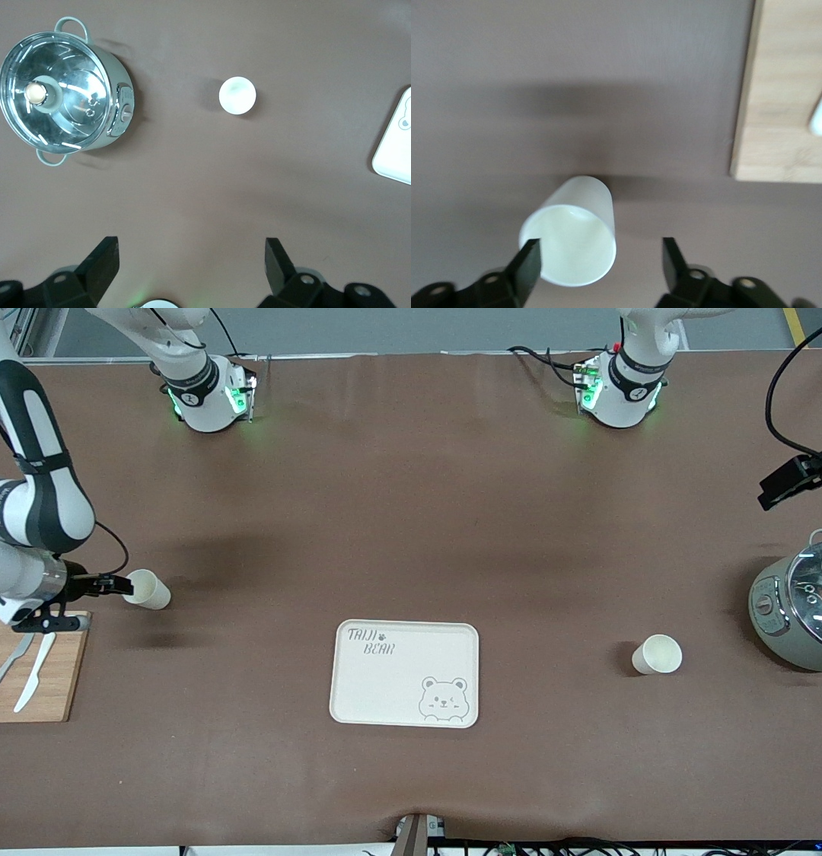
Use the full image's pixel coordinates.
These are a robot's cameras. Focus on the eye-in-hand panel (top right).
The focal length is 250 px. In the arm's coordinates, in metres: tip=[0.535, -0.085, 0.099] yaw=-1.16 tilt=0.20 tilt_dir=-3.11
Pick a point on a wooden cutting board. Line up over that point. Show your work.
Wooden cutting board: pixel (783, 97)
Going straight down, the gripper lands at: (606, 220)
Error right in the picture ≈ 0.151 m
Error up in the picture ≈ 0.088 m
Picture right, in the arm's axes = (cos(yaw), sin(yaw)) = (cos(-1.16), sin(-1.16)) = (0.399, -0.917)
Picture up, in the arm's axes = (-sin(yaw), cos(yaw)) = (0.917, 0.399)
Move = error right × picture right + error up × picture up = 0.151 × (0.399, -0.917) + 0.088 × (0.917, 0.399) = (0.141, -0.103) m
Goal = tip + move = (0.535, -0.085) + (0.141, -0.103) = (0.676, -0.188) m
Distance to move = √(0.141² + (-0.103)²) = 0.175 m
Already lined up (within 0.02 m)? 0.175 ≥ 0.02, so no
